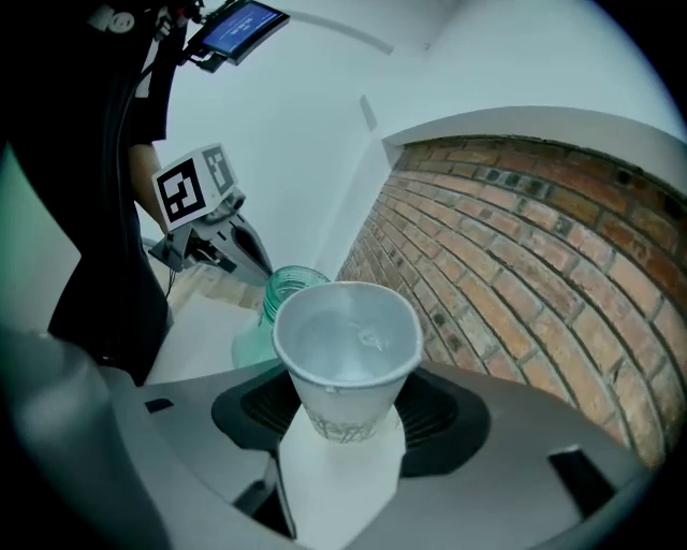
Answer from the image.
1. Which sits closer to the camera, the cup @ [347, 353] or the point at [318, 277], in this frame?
the cup @ [347, 353]
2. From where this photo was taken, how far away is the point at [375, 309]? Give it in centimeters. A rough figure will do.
9 cm
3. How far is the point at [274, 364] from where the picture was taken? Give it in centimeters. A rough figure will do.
7 cm
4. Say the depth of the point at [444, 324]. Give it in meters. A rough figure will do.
0.38 m
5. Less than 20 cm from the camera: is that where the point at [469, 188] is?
no
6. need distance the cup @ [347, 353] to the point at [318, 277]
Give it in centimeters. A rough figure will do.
8 cm
